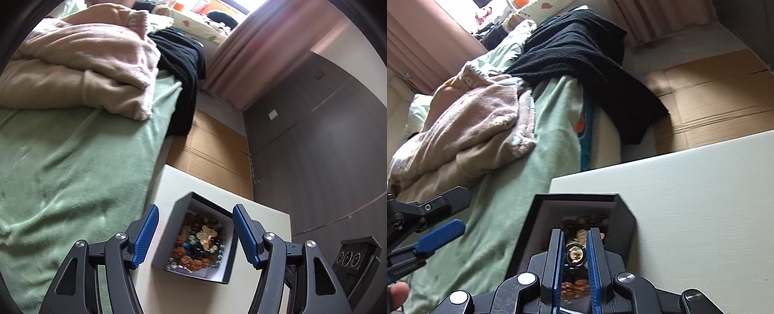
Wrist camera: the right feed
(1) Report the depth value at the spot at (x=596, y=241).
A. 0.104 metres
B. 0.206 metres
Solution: A
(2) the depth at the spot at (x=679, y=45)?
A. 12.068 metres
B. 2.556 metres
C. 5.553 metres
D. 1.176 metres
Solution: D
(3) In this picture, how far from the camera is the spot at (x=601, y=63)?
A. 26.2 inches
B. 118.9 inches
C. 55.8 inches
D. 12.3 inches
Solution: A
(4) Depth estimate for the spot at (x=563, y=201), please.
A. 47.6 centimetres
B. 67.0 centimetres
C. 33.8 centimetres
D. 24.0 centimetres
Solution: D
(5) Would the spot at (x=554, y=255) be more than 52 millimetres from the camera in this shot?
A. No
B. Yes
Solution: B
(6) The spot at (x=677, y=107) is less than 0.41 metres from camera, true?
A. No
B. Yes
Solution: A
